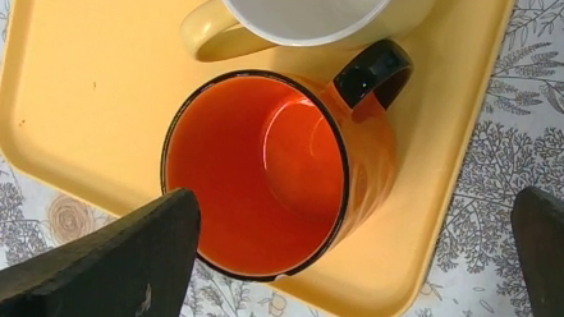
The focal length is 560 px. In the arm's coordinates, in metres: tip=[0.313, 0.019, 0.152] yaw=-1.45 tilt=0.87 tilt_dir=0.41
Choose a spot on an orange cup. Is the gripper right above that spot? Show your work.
Orange cup: at (279, 141)
Spot straight below the gripper: (448, 153)
Offset right in the picture ≈ -0.092 m
Offset up in the picture ≈ 0.005 m
Picture right, in the arm's axes = (cos(yaw), sin(yaw)) = (cos(-1.45), sin(-1.45)) = (0.121, -0.993)
Picture up, in the arm's axes = (-sin(yaw), cos(yaw)) = (0.993, 0.121)
Move = offset right × picture right + offset up × picture up = -0.092 × (0.121, -0.993) + 0.005 × (0.993, 0.121) = (-0.006, 0.092) m
Target = tip + move = (0.313, 0.019) + (-0.006, 0.092) = (0.307, 0.111) m
Distance to move = √((-0.006)² + 0.092²) = 0.092 m
Lined up (within 0.02 m)? 0.092 ≥ 0.02, so no
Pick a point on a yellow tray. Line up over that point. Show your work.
Yellow tray: at (102, 74)
Spot straight below the gripper: (448, 153)
Offset right in the picture ≈ -0.221 m
Offset up in the picture ≈ 0.045 m
Picture right, in the arm's axes = (cos(yaw), sin(yaw)) = (cos(-1.45), sin(-1.45)) = (0.121, -0.993)
Picture up, in the arm's axes = (-sin(yaw), cos(yaw)) = (0.993, 0.121)
Move = offset right × picture right + offset up × picture up = -0.221 × (0.121, -0.993) + 0.045 × (0.993, 0.121) = (0.018, 0.225) m
Target = tip + move = (0.313, 0.019) + (0.018, 0.225) = (0.331, 0.244) m
Distance to move = √(0.018² + 0.225²) = 0.226 m
Lined up before moving (within 0.02 m)? 0.226 ≥ 0.02, so no
